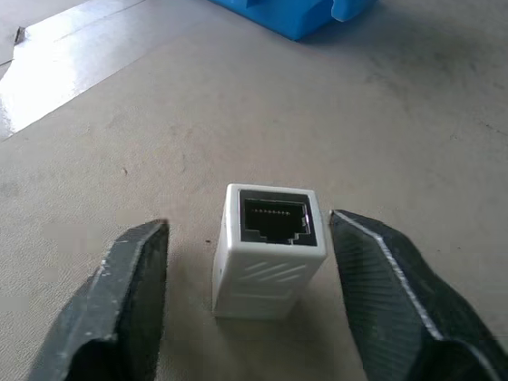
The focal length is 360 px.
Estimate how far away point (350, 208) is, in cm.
11.0
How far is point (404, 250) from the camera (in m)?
0.07
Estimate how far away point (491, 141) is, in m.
0.14
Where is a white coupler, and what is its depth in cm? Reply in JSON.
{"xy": [269, 252], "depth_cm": 8.1}
